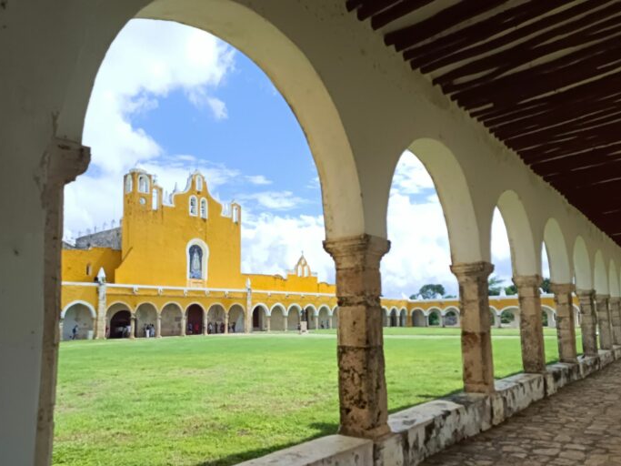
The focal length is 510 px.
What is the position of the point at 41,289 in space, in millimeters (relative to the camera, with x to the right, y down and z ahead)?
(-995, 210, 1896)

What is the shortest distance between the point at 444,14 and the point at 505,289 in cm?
6092

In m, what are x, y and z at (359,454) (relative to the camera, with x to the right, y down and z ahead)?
(0.33, 1.48, 3.40)

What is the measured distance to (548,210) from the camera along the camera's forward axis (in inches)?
359

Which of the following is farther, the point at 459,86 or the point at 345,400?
the point at 459,86

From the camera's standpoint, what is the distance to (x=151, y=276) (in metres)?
34.3

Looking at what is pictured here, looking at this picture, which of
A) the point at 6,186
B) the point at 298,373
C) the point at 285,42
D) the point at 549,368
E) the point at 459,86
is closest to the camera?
the point at 6,186

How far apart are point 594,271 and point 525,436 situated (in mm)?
9389

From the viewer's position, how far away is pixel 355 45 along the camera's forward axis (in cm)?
406

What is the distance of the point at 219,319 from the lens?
125ft

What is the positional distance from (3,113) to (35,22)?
0.40 m

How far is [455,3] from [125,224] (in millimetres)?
33223

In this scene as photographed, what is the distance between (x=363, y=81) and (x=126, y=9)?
2153mm

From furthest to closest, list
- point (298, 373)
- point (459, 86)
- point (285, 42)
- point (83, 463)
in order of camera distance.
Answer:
point (298, 373)
point (459, 86)
point (83, 463)
point (285, 42)

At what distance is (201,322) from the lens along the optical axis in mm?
36940

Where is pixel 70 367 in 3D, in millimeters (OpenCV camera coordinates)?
(-5842, 3265, 12470)

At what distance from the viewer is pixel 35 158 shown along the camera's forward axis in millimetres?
1884

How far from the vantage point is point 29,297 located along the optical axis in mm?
1849

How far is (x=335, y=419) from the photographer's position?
6.12m

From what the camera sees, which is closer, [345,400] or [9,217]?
[9,217]

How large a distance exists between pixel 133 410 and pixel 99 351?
41.1 ft

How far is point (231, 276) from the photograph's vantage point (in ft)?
129

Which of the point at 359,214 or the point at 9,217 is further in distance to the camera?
the point at 359,214
